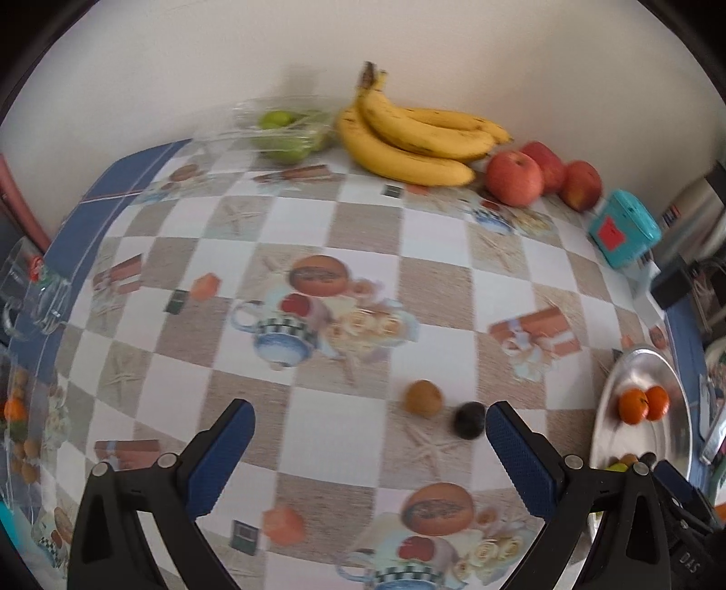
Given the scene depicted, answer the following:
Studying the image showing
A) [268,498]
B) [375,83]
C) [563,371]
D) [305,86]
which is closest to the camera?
[268,498]

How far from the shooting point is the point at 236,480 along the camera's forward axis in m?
0.156

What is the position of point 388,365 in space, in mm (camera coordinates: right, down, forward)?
(15, 33, 202)

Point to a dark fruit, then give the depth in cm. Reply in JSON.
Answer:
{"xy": [468, 420], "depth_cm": 16.6}

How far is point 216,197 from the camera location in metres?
0.269

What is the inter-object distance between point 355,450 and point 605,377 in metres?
0.251

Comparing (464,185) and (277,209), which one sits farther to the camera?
(464,185)

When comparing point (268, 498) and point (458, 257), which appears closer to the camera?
point (268, 498)

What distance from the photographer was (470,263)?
246 mm

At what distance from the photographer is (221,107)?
1.053 ft

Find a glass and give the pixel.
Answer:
[27,295]

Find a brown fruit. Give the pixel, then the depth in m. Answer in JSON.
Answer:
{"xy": [423, 398], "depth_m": 0.171}

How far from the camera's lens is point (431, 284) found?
0.233 meters

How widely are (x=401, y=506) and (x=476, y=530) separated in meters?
0.062

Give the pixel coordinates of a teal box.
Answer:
[624, 234]

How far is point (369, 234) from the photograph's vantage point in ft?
0.830

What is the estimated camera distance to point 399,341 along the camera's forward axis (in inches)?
8.26

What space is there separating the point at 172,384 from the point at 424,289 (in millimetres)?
226

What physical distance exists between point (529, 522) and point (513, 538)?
0.018 meters

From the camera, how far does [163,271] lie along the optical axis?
0.226 m

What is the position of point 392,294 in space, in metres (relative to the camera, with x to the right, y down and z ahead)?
(0.020, -0.020, 0.227)
